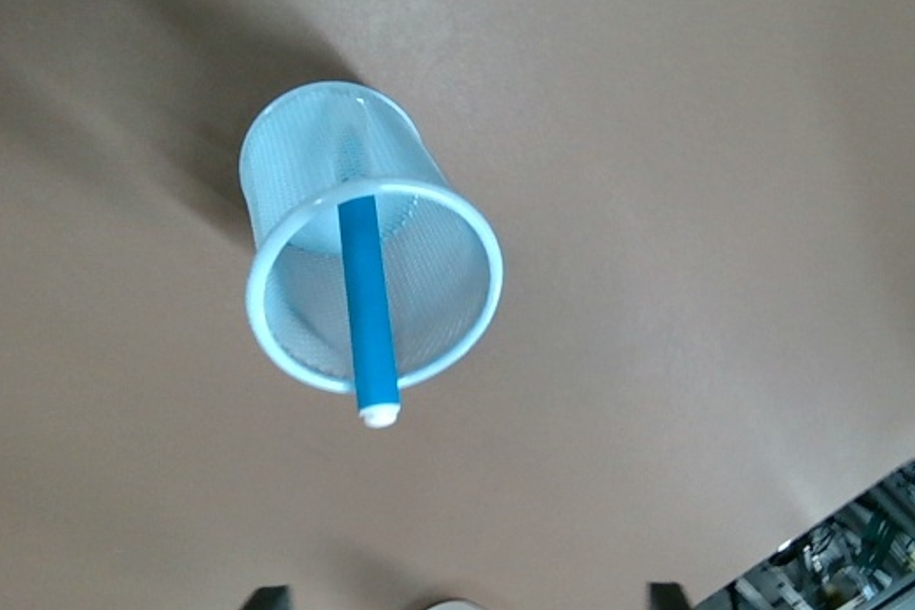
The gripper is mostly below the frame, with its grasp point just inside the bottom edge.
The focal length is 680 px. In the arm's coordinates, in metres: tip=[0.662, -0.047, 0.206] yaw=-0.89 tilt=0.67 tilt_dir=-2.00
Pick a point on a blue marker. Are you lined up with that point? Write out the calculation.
Blue marker: pixel (364, 312)
Going straight down, the gripper lands at: (373, 325)
Gap right in the picture ≈ -0.002 m
Gap up in the picture ≈ 0.003 m
Picture right, in the arm's axes = (cos(yaw), sin(yaw)) = (cos(-0.89), sin(-0.89)) = (0.629, -0.777)
Picture up, in the arm's axes = (-sin(yaw), cos(yaw)) = (0.777, 0.629)
Move = gap right × picture right + gap up × picture up = -0.002 × (0.629, -0.777) + 0.003 × (0.777, 0.629) = (0.001, 0.003) m
Goal = tip + move = (0.662, -0.047) + (0.001, 0.003) = (0.663, -0.044) m
Distance to move = √(0.001² + 0.003²) = 0.003 m
Lined up (within 0.02 m)? 0.003 < 0.02, so yes
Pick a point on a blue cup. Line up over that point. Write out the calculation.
Blue cup: pixel (306, 152)
Going straight down, the gripper lands at: (373, 325)
Gap right in the picture ≈ -0.009 m
Gap up in the picture ≈ 0.051 m
Picture right, in the arm's axes = (cos(yaw), sin(yaw)) = (cos(-0.89), sin(-0.89)) = (0.629, -0.777)
Picture up, in the arm's axes = (-sin(yaw), cos(yaw)) = (0.777, 0.629)
Move = gap right × picture right + gap up × picture up = -0.009 × (0.629, -0.777) + 0.051 × (0.777, 0.629) = (0.034, 0.039) m
Goal = tip + move = (0.662, -0.047) + (0.034, 0.039) = (0.696, -0.008) m
Distance to move = √(0.034² + 0.039²) = 0.052 m
Lined up before moving (within 0.02 m)? 0.052 ≥ 0.02, so no
